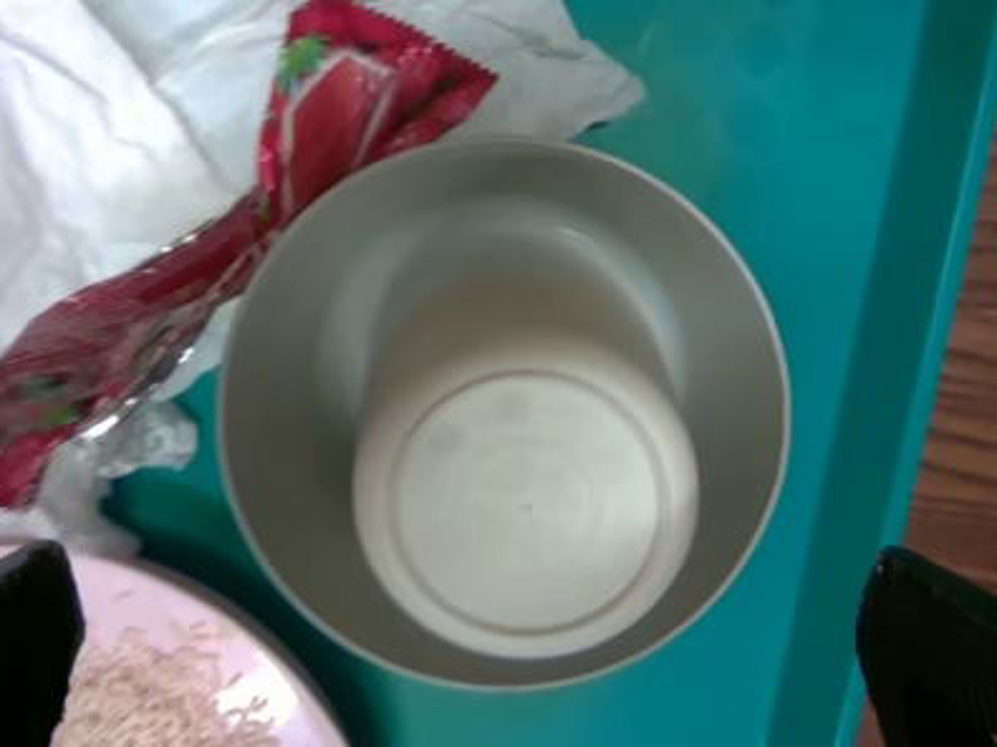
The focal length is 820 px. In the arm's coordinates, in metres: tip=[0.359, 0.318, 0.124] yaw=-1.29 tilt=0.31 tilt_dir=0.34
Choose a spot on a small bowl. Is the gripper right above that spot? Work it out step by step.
Small bowl: at (503, 278)
Where the gripper would land: (469, 474)
Gap right in the picture ≈ 0.006 m
Gap up in the picture ≈ 0.027 m
Picture right, in the arm's axes = (cos(yaw), sin(yaw)) = (cos(-1.29), sin(-1.29)) = (0.277, -0.961)
Picture up, in the arm's axes = (-sin(yaw), cos(yaw)) = (0.961, 0.277)
Move = gap right * picture right + gap up * picture up = 0.006 * (0.277, -0.961) + 0.027 * (0.961, 0.277) = (0.028, 0.002) m
Goal = tip + move = (0.359, 0.318) + (0.028, 0.002) = (0.387, 0.320) m
Distance to move = sqrt(0.028^2 + 0.002^2) = 0.028 m
Lined up (within 0.02 m)? 0.028 >= 0.02, so no
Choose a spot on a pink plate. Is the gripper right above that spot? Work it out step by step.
Pink plate: at (137, 599)
Where the gripper would land: (469, 474)
Gap right in the picture ≈ -0.093 m
Gap up in the picture ≈ -0.068 m
Picture right, in the arm's axes = (cos(yaw), sin(yaw)) = (cos(-1.29), sin(-1.29)) = (0.277, -0.961)
Picture up, in the arm's axes = (-sin(yaw), cos(yaw)) = (0.961, 0.277)
Move = gap right * picture right + gap up * picture up = -0.093 * (0.277, -0.961) + (-0.068) * (0.961, 0.277) = (-0.091, 0.071) m
Goal = tip + move = (0.359, 0.318) + (-0.091, 0.071) = (0.268, 0.389) m
Distance to move = sqrt((-0.091)^2 + 0.071^2) = 0.115 m
Lined up (within 0.02 m)? 0.115 >= 0.02, so no
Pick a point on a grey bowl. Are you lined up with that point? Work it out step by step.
Grey bowl: at (362, 243)
Where the gripper would land: (469, 474)
Gap right in the picture ≈ -0.026 m
Gap up in the picture ≈ 0.033 m
Picture right, in the arm's axes = (cos(yaw), sin(yaw)) = (cos(-1.29), sin(-1.29)) = (0.277, -0.961)
Picture up, in the arm's axes = (-sin(yaw), cos(yaw)) = (0.961, 0.277)
Move = gap right * picture right + gap up * picture up = -0.026 * (0.277, -0.961) + 0.033 * (0.961, 0.277) = (0.025, 0.034) m
Goal = tip + move = (0.359, 0.318) + (0.025, 0.034) = (0.384, 0.352) m
Distance to move = sqrt(0.025^2 + 0.034^2) = 0.042 m
Lined up (within 0.02 m)? 0.042 >= 0.02, so no
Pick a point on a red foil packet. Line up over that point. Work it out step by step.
Red foil packet: at (379, 89)
Where the gripper would land: (469, 474)
Gap right in the picture ≈ -0.023 m
Gap up in the picture ≈ 0.069 m
Picture right, in the arm's axes = (cos(yaw), sin(yaw)) = (cos(-1.29), sin(-1.29)) = (0.277, -0.961)
Picture up, in the arm's axes = (-sin(yaw), cos(yaw)) = (0.961, 0.277)
Move = gap right * picture right + gap up * picture up = -0.023 * (0.277, -0.961) + 0.069 * (0.961, 0.277) = (0.060, 0.041) m
Goal = tip + move = (0.359, 0.318) + (0.060, 0.041) = (0.419, 0.359) m
Distance to move = sqrt(0.060^2 + 0.041^2) = 0.073 m
Lined up to begin with (within 0.02 m)? 0.073 >= 0.02, so no
